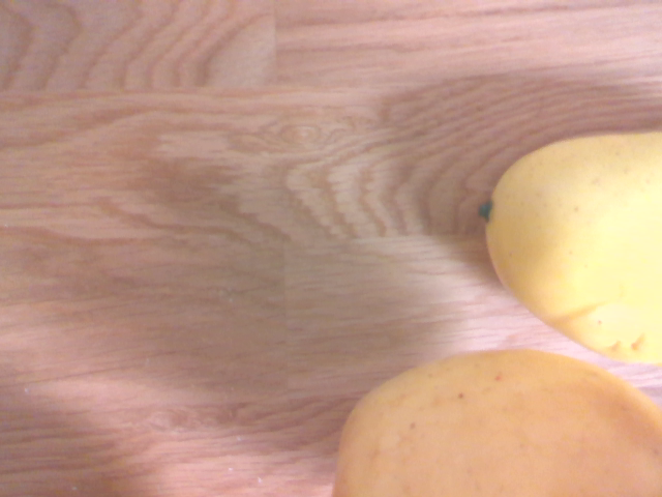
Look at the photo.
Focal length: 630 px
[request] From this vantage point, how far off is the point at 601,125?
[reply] From the viewpoint of this photo, the point at 601,125 is 21.7 cm away.
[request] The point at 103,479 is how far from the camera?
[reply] The camera is separated from the point at 103,479 by 22.2 cm.
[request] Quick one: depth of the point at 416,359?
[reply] The depth at the point at 416,359 is 22.1 cm.
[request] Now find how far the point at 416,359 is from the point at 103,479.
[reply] Going straight from the point at 103,479 to the point at 416,359 covers 11.7 cm.
